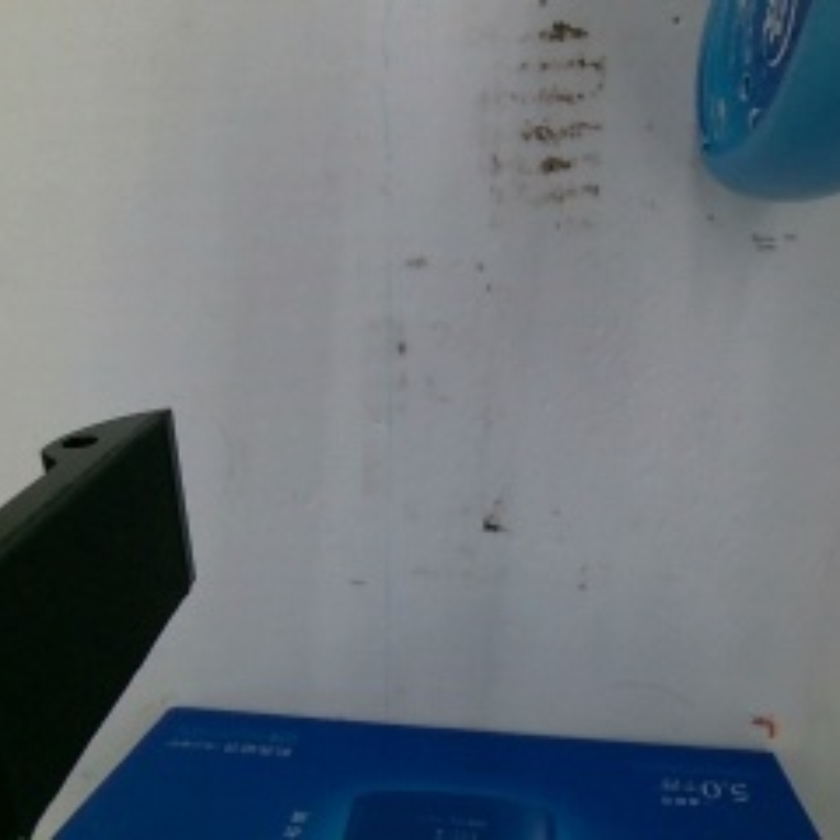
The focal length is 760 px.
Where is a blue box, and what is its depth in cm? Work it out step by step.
Position in the image: (229, 775)
Opposite edges: (117, 773), (782, 773)
Apparent size = 782 - 117 = 665 px
Real size ≈ 24.4 cm
Distance = focal length × real size / apparent size = 760 × 24.4 / 665 = 27.9 cm
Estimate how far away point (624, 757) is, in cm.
29.4
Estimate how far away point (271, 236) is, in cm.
28.1
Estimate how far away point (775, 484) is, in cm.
28.7
